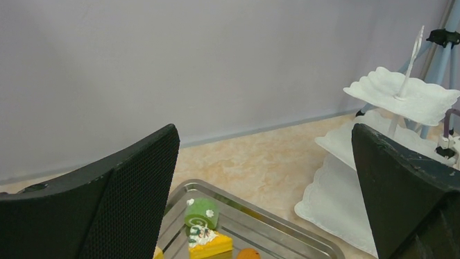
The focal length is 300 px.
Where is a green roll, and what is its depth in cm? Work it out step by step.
Location: (202, 213)
Edges: (185, 211), (219, 215)
Size in pixels = √((219 - 185)² + (215 - 211)²) = 34 px
Physical size ≈ 6.0 cm
Depth = focal length · physical size / size in pixels = 300 · 6.0 / 34 = 52.9 cm
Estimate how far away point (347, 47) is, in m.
0.811
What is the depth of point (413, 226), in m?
0.085
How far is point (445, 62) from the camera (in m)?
0.628
